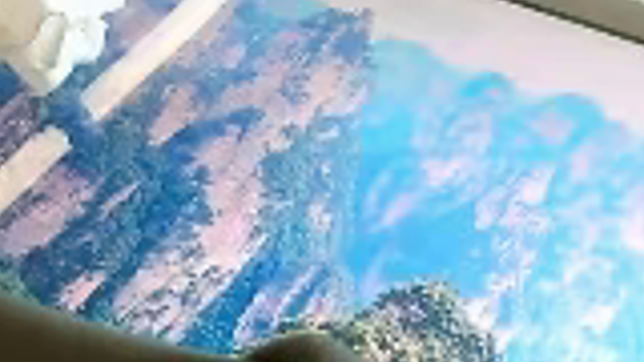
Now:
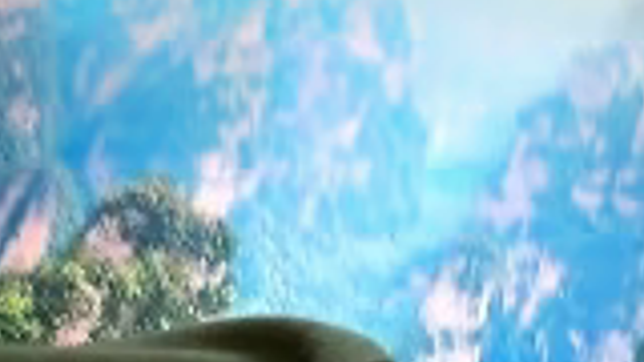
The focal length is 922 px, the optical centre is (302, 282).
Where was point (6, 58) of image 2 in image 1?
[317, 157]
